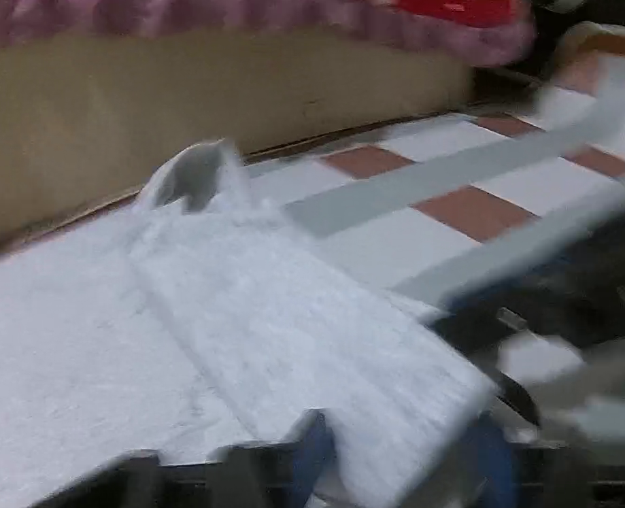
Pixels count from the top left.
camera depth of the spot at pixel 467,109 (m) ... 0.57
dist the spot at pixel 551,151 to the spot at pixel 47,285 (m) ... 0.43
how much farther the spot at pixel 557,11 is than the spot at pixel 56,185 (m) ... 0.16
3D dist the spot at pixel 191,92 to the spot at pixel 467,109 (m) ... 0.32
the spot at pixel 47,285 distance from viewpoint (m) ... 0.28
